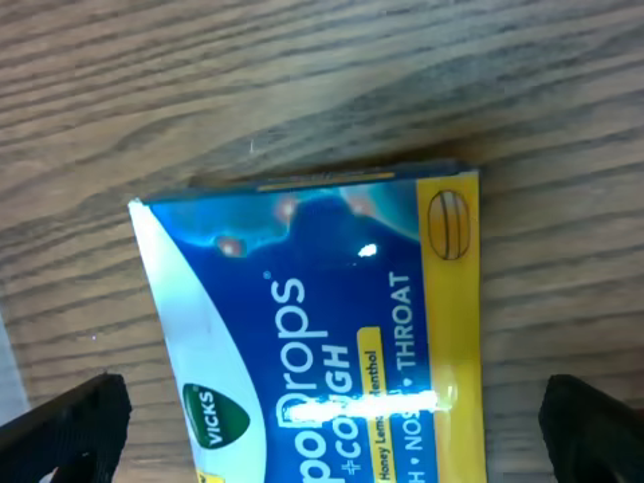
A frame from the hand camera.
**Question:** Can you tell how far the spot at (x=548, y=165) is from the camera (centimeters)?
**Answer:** about 11.4 centimeters

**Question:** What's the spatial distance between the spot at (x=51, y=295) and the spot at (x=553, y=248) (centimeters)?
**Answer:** about 16.8 centimeters

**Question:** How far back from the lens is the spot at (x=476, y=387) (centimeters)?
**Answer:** about 10.4 centimeters

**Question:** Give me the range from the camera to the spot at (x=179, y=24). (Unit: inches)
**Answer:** about 4.9 inches

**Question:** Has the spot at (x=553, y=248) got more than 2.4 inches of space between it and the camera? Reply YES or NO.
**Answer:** YES

